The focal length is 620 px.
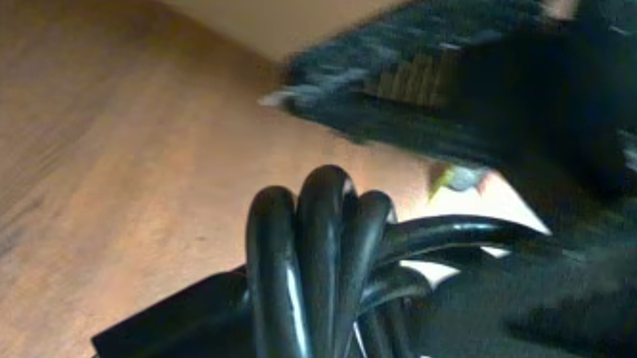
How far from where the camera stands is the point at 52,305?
446 mm

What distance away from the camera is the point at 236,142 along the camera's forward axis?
0.675m

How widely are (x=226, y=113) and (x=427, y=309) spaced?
61.5 cm

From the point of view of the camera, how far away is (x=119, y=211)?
535mm

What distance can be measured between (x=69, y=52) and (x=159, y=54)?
10.4 centimetres

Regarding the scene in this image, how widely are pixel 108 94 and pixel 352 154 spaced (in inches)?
11.52

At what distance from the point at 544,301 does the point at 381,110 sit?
0.064m

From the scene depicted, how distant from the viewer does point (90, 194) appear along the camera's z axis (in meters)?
0.533

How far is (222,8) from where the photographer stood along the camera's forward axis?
2.588 ft

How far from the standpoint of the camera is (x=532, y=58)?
151 millimetres

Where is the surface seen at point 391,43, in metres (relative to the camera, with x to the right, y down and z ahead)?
(0.017, -0.031, 0.145)

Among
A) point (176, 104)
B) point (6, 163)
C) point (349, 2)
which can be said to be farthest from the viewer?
point (349, 2)

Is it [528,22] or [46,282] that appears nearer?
[528,22]

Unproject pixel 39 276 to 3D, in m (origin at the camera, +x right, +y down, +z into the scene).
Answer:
(-0.208, 0.073, 0.456)

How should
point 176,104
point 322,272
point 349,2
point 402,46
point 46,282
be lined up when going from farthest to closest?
1. point 349,2
2. point 176,104
3. point 46,282
4. point 402,46
5. point 322,272

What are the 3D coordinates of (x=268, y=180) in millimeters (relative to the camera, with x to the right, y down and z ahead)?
(-52, 3, 659)

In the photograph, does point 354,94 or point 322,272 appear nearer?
point 322,272

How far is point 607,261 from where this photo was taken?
10.1cm

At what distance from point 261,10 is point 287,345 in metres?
0.742

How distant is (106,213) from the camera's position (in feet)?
1.727

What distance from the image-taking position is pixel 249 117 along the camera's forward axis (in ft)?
2.350

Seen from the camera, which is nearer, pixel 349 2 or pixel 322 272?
pixel 322 272

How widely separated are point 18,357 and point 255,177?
0.303 metres
